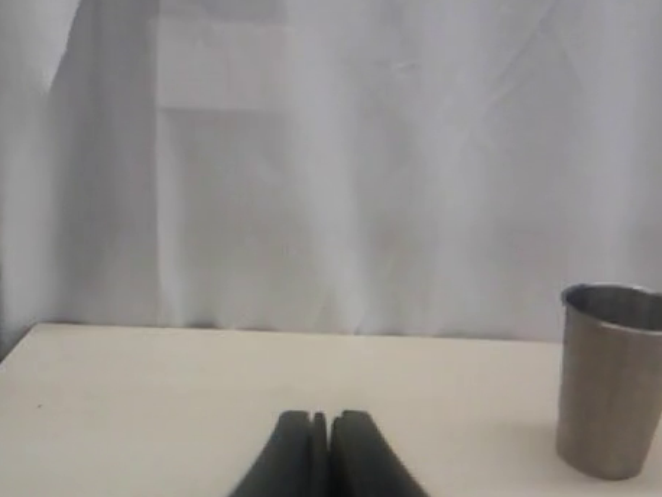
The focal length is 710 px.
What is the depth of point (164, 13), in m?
0.581
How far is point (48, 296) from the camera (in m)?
0.680
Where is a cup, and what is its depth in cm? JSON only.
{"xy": [625, 334], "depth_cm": 45.2}
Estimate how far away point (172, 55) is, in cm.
59.4
